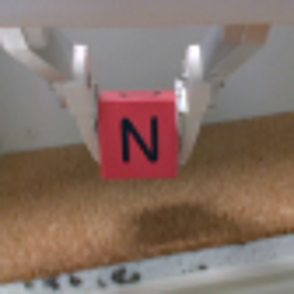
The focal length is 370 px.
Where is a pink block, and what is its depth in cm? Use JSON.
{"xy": [138, 134], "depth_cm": 16.8}
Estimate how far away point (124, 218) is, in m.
0.197
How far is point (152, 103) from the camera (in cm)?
16.3
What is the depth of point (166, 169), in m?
0.174
